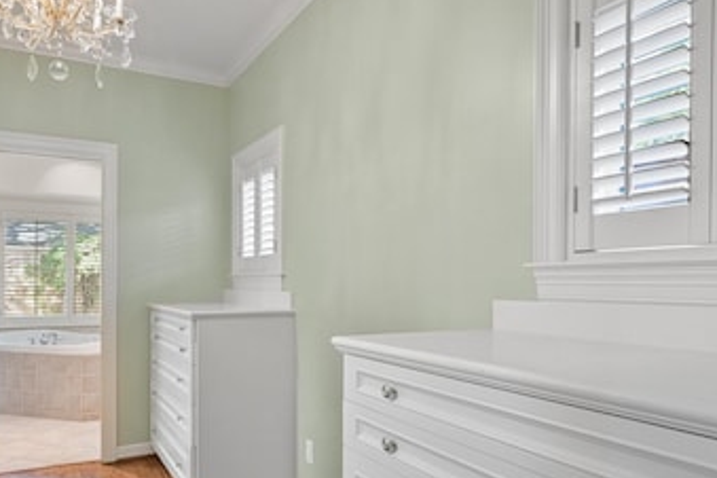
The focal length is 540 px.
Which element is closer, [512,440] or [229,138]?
[512,440]

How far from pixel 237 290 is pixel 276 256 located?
0.67m

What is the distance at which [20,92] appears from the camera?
11.0 ft

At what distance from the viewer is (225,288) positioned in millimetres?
3975

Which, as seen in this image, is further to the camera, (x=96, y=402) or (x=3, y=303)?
(x=3, y=303)

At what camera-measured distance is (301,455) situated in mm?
2831

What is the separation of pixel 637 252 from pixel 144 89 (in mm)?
3424

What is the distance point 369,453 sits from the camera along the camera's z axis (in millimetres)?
1319

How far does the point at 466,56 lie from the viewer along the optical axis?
75.0 inches

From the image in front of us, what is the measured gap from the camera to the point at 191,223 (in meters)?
3.89

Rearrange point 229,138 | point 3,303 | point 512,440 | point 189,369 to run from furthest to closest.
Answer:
point 3,303
point 229,138
point 189,369
point 512,440

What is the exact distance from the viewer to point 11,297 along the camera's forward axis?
19.5 ft

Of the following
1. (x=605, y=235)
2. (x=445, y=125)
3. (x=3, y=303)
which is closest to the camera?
(x=605, y=235)

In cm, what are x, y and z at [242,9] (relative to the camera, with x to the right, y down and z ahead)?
(-69, -131, 317)

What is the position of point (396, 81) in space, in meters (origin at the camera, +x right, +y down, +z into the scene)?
(0.14, -0.63, 2.27)

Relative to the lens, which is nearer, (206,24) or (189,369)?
(189,369)

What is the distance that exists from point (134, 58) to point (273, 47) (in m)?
1.03

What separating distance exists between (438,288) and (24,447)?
11.6 ft

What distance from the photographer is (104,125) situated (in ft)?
11.8

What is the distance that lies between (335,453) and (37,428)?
314 centimetres

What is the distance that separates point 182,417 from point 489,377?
2348 mm

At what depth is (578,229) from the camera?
1.47 m

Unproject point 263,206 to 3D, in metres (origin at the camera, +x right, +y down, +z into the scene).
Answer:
(-0.63, -0.20, 3.47)
